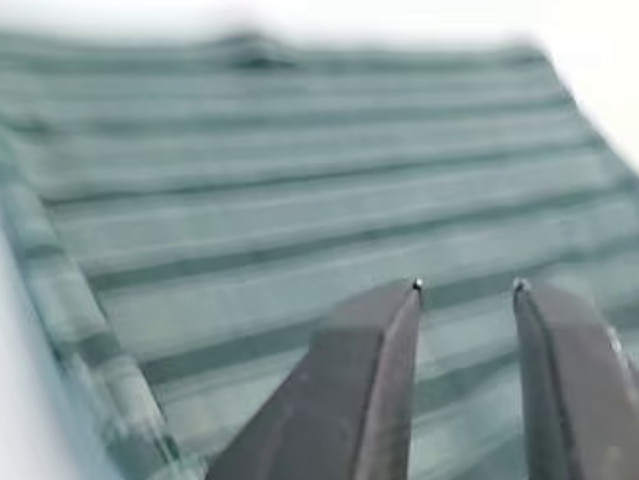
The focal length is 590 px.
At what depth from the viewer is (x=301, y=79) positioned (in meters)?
0.329

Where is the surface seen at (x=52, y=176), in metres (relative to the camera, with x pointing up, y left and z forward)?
(0.025, 0.101, 0.259)

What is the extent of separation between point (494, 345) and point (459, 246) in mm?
52

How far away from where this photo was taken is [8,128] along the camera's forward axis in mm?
271

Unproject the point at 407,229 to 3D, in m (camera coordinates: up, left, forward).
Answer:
(0.005, -0.041, 0.275)

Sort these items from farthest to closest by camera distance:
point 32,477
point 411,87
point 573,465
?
point 411,87
point 32,477
point 573,465

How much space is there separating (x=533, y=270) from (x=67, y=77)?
23.0 cm

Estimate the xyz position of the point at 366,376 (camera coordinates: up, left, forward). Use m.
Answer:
(-0.016, -0.005, 0.068)

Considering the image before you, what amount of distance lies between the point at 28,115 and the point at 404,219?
0.162 m

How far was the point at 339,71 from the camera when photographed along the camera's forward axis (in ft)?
1.112

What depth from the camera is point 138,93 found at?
298 millimetres

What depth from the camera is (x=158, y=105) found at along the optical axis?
0.296 meters

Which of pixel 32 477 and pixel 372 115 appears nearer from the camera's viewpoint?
pixel 32 477

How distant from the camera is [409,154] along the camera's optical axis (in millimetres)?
308

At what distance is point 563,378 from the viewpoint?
0.205 ft

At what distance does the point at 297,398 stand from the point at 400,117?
27.5 centimetres

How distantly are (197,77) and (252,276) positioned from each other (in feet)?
0.398

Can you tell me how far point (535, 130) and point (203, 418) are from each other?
0.247 metres

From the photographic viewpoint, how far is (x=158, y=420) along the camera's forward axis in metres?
0.204

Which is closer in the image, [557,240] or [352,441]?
[352,441]

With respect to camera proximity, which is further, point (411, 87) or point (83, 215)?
point (411, 87)

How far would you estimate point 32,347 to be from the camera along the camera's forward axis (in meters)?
0.214

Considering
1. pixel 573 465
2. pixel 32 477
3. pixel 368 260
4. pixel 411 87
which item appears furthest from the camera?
pixel 411 87
